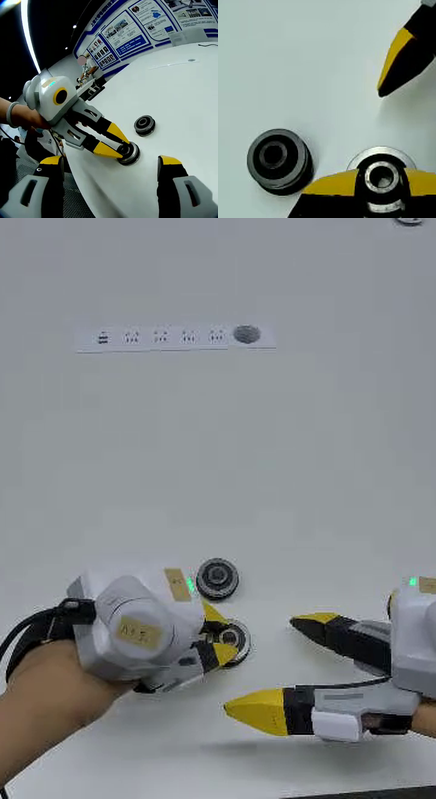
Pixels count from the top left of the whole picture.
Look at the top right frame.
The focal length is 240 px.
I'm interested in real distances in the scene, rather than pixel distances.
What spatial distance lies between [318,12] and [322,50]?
0.07 m

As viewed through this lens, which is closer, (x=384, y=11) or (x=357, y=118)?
(x=357, y=118)

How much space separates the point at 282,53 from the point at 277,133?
0.338 ft

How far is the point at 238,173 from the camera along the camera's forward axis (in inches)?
6.51

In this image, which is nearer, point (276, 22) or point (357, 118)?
point (357, 118)

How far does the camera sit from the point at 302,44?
0.23 meters

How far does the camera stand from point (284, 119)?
7.31 inches

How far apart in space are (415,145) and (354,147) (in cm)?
4.2

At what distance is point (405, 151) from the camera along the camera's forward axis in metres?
0.15

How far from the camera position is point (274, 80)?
8.34 inches

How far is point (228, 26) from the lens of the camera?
0.939 feet

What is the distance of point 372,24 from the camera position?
23.4cm

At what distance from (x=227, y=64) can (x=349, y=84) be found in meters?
0.14

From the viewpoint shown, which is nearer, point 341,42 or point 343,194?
point 343,194

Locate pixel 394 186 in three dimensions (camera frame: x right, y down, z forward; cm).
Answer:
(3.5, 4.4, 12.1)

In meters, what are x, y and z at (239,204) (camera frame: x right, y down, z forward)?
(-0.064, 0.069, 0.151)

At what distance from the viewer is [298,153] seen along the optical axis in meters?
0.15

